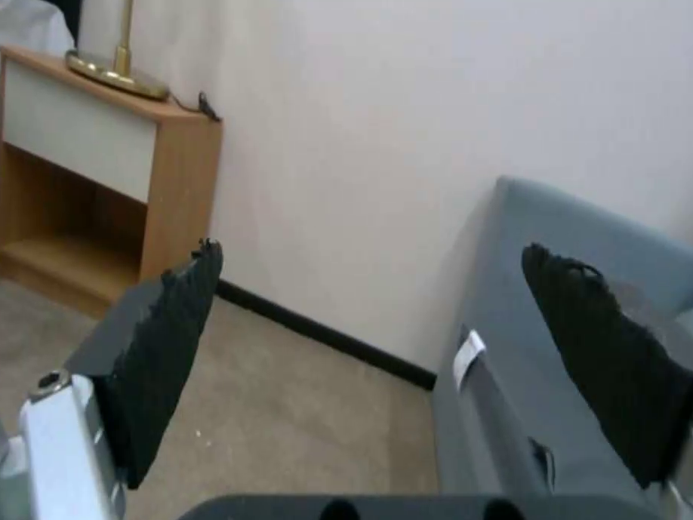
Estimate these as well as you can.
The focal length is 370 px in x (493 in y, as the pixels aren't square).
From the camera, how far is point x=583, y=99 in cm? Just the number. 103.3
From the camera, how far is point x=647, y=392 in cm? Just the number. 8.0
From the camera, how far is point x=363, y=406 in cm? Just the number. 105.7
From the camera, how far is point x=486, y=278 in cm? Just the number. 101.0
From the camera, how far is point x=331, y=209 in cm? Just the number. 117.3
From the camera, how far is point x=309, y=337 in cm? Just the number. 125.0
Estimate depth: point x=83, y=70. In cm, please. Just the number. 86.9
